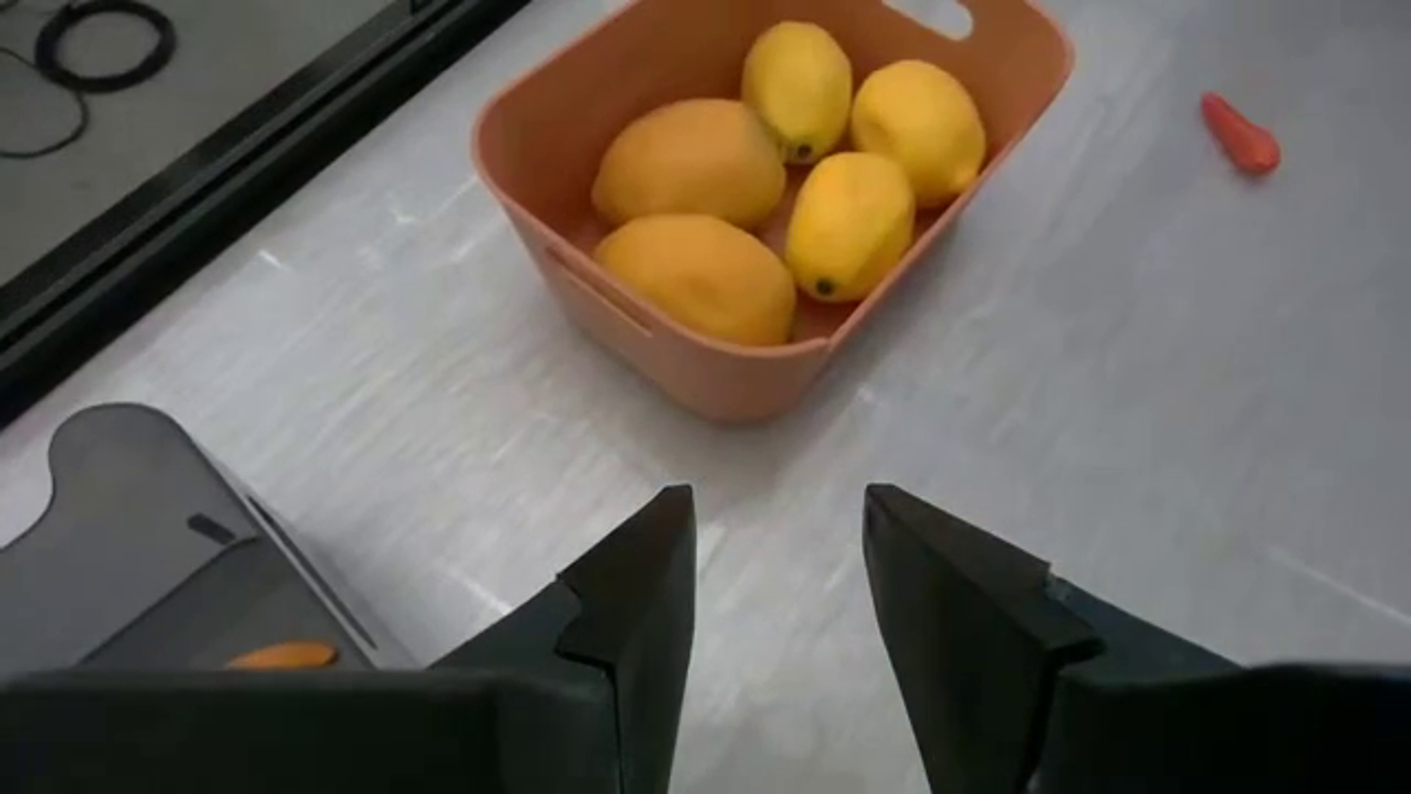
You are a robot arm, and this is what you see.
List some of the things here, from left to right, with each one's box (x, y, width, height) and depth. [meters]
orange plastic basket: [472, 0, 599, 421], 0.266 m
yellow lemon: [591, 99, 194, 128], 0.269 m
yellow lemon: [595, 214, 201, 132], 0.245 m
yellow lemon: [741, 22, 112, 141], 0.301 m
yellow lemon: [785, 152, 130, 150], 0.264 m
yellow lemon: [851, 60, 134, 147], 0.292 m
red chili pepper: [1202, 93, 79, 81], 0.342 m

